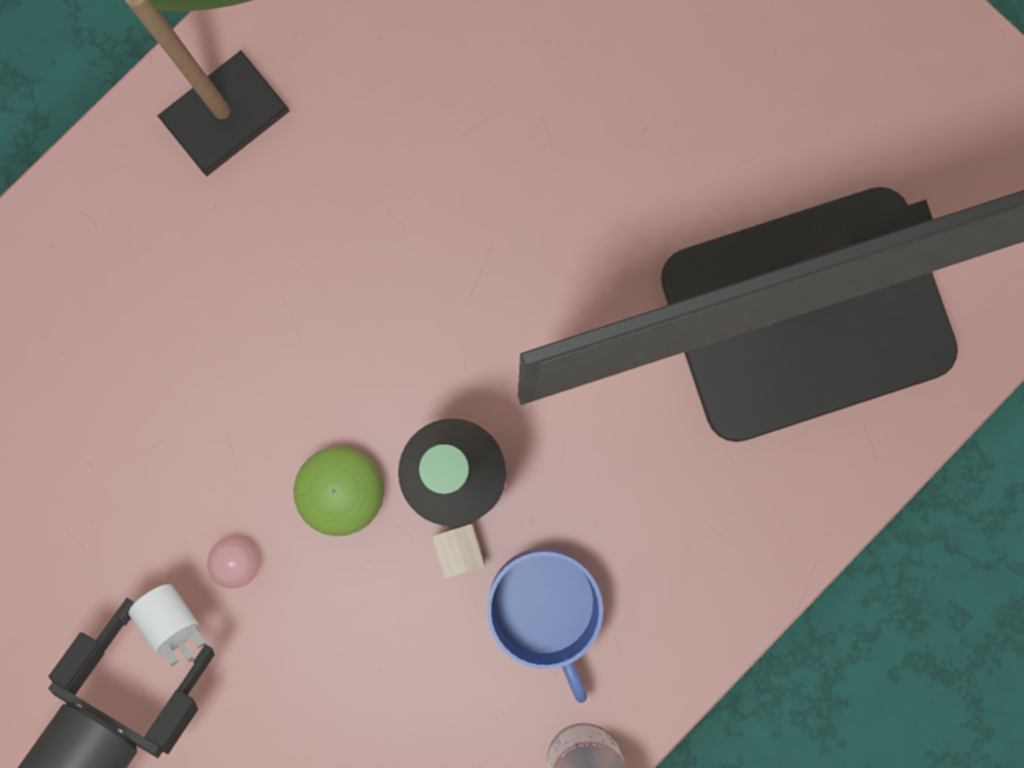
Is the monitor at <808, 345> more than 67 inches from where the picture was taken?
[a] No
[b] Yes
[a] No

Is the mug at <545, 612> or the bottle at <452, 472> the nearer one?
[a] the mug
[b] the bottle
[b] the bottle

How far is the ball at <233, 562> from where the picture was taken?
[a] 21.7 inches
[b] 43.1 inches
[b] 43.1 inches

